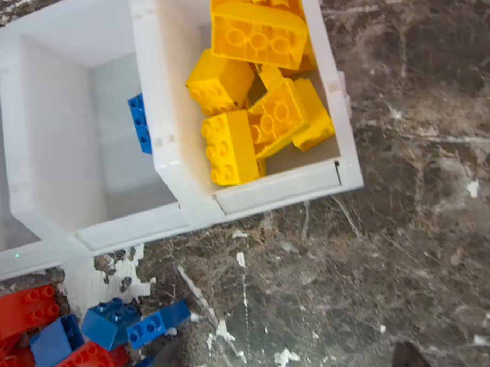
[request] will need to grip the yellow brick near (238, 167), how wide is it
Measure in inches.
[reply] 1.3 inches.
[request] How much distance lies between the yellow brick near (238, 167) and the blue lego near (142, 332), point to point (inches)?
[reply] 5.6 inches.
